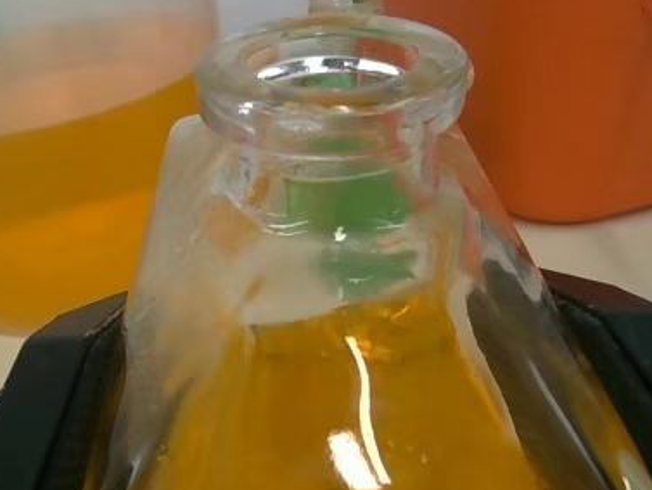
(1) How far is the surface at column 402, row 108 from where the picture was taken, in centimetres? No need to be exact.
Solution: 7 cm
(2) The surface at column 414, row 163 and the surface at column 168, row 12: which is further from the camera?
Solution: the surface at column 168, row 12
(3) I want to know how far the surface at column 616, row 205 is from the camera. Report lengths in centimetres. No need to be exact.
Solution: 33 cm
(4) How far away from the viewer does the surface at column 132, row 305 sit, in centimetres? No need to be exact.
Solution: 8 cm
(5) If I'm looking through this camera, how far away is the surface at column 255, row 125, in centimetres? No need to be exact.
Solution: 8 cm
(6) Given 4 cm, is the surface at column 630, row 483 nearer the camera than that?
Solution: no
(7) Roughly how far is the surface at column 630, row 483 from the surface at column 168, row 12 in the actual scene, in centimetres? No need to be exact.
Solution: 25 cm
